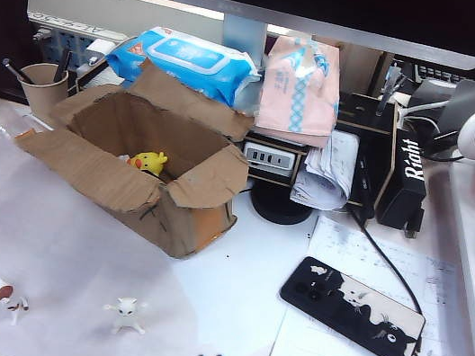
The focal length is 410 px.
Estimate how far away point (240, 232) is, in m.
0.599
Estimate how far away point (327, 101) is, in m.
0.562
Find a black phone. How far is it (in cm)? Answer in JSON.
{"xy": [354, 311], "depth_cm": 50.6}
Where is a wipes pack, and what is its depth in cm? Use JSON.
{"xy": [187, 58], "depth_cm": 61.3}
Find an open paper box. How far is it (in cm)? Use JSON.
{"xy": [102, 176], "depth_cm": 45.5}
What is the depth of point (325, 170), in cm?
55.7
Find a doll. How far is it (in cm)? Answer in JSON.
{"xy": [147, 162], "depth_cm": 59.1}
